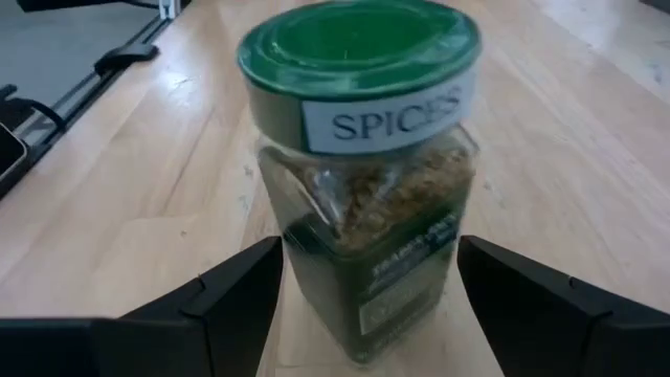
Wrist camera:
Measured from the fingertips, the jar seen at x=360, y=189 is 4.6 cm away.
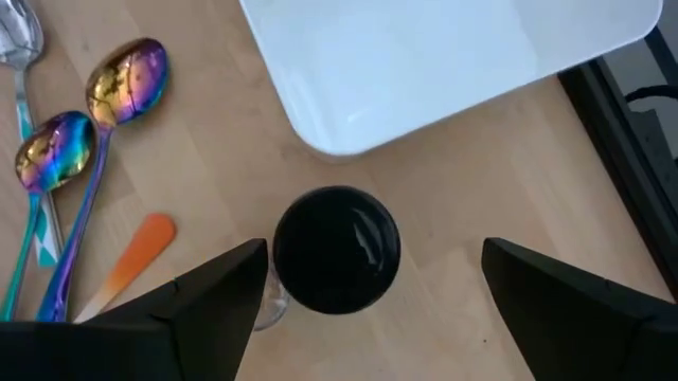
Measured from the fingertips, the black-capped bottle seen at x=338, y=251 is 1.2 cm away.
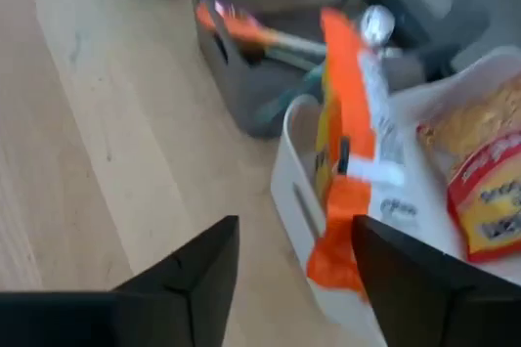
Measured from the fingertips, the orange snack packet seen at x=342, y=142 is 3.6 cm away.
